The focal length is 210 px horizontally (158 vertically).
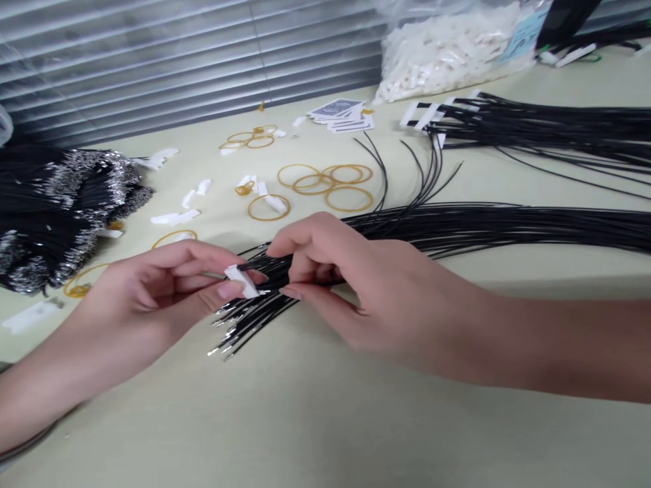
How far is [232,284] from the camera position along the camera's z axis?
0.121 m

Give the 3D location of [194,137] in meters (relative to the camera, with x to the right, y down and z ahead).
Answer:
(-0.221, -0.239, 0.321)

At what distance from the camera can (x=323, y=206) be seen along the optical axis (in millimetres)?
206

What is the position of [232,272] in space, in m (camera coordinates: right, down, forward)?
(-0.056, 0.023, 0.120)

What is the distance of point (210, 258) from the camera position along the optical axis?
4.56 inches

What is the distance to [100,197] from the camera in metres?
0.185

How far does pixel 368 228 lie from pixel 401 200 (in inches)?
2.30

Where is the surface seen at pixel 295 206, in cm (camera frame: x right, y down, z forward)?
(-3.1, -4.9, 20.7)

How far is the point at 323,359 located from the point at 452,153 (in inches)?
10.75

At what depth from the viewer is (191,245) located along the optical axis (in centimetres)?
11.2

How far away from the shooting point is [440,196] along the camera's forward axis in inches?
8.23

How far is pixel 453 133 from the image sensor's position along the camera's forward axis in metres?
0.260

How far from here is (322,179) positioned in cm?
23.2

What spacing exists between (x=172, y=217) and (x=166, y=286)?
0.378 feet

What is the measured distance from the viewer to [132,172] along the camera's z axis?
0.770ft

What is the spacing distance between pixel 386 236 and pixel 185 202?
205 millimetres
